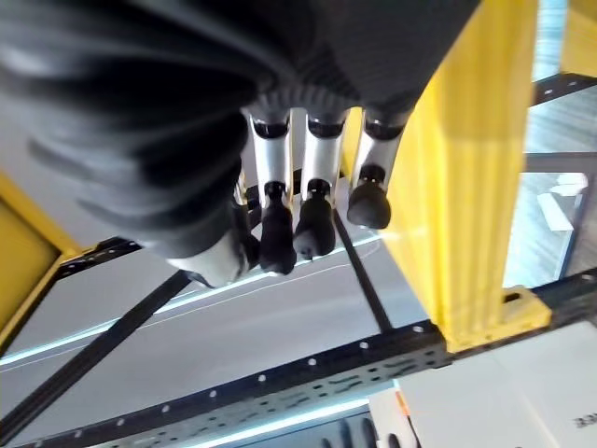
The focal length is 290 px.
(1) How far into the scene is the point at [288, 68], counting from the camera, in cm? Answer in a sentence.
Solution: The distance between the lens and the point at [288, 68] is 6.6 cm.
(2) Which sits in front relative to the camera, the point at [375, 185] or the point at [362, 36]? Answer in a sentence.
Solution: Between the point at [375, 185] and the point at [362, 36], the one more in the foreground is the point at [362, 36].
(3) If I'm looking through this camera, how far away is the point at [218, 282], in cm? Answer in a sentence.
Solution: The depth at the point at [218, 282] is 10.4 cm.
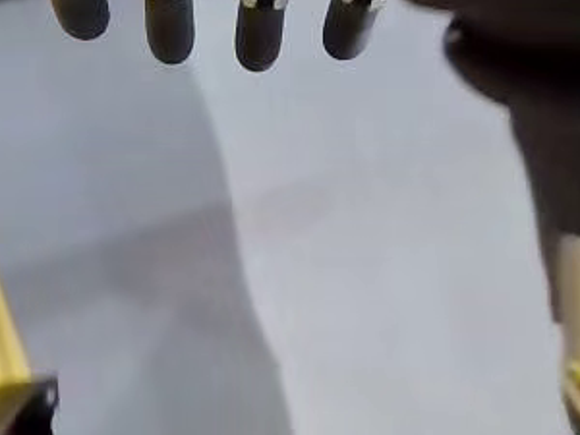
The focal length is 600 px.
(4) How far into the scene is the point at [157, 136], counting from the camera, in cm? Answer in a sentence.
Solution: The distance between the lens and the point at [157, 136] is 68.7 cm.
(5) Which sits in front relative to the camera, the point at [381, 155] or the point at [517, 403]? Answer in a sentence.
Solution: Between the point at [381, 155] and the point at [517, 403], the one more in the foreground is the point at [381, 155].
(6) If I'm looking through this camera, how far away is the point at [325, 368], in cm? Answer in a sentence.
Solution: The depth at the point at [325, 368] is 79.8 cm.
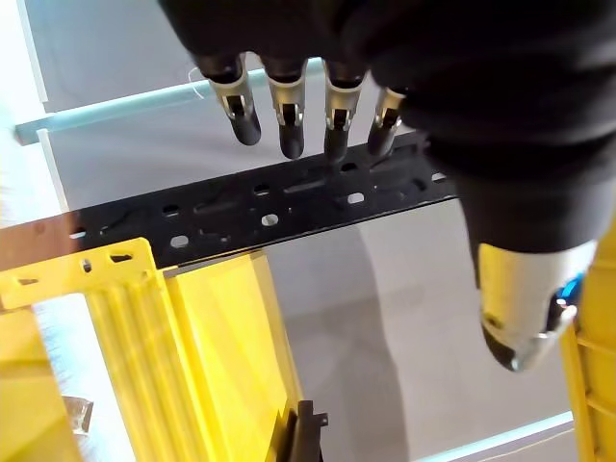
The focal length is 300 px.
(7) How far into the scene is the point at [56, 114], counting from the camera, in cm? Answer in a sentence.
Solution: The distance between the lens and the point at [56, 114] is 78.8 cm.
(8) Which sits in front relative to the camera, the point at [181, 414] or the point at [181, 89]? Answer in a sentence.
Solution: Between the point at [181, 414] and the point at [181, 89], the one more in the foreground is the point at [181, 414].
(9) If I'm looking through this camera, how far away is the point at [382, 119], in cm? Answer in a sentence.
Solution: The depth at the point at [382, 119] is 16.1 cm.
